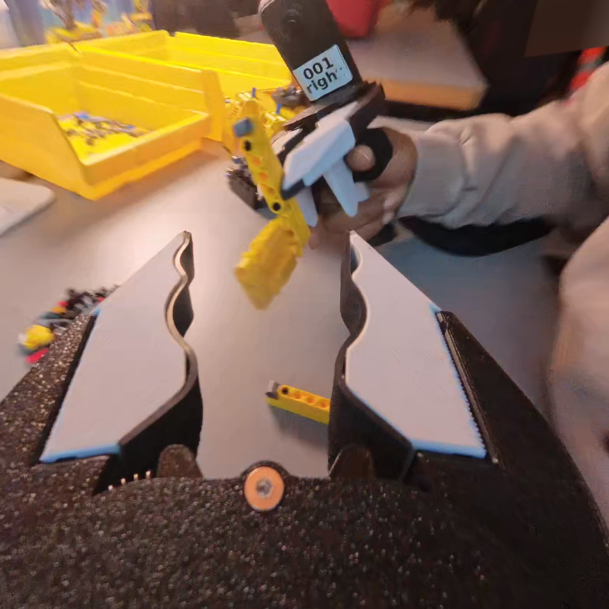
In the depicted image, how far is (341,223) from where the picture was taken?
0.28 m

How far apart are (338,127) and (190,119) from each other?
1.071 ft

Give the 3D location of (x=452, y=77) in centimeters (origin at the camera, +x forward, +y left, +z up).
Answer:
(63.2, -27.4, 42.9)

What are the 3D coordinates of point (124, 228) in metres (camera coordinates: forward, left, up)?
(0.333, 0.188, 0.080)

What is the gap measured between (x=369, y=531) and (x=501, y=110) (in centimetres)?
118.7

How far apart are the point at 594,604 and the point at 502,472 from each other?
17 millimetres

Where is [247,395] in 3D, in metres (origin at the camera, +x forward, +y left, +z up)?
(0.227, 0.039, -0.058)

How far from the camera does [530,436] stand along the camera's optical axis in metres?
0.07

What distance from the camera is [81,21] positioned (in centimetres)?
48.6

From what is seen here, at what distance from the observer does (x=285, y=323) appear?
27.3 cm

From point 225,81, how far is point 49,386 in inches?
28.27

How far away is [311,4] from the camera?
0.22m

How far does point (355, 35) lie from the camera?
85.6 cm

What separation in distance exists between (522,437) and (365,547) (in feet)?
0.13

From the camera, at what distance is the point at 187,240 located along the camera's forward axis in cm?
12.2

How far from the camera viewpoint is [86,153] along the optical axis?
42.7cm

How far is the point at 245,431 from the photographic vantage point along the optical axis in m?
0.21

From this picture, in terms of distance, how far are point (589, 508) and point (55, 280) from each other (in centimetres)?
33.8
